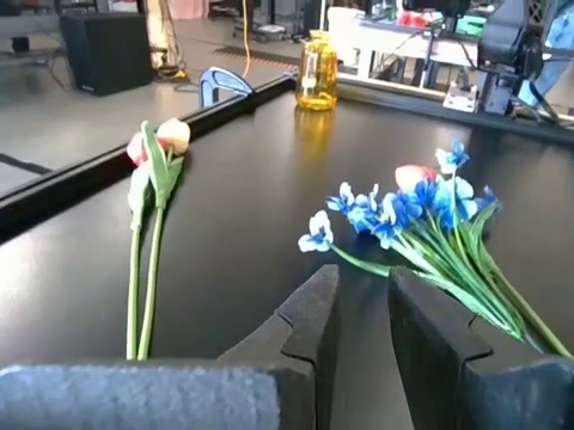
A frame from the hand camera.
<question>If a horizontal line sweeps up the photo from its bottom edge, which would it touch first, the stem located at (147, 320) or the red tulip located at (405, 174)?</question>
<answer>the stem</answer>
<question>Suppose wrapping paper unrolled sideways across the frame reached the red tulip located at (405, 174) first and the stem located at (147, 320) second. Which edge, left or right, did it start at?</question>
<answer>right</answer>
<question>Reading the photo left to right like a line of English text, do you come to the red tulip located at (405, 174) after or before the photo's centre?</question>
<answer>after</answer>
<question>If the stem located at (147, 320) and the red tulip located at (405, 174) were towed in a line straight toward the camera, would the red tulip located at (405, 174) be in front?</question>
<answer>no</answer>
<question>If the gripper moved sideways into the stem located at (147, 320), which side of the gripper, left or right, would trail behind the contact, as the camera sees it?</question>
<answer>right</answer>
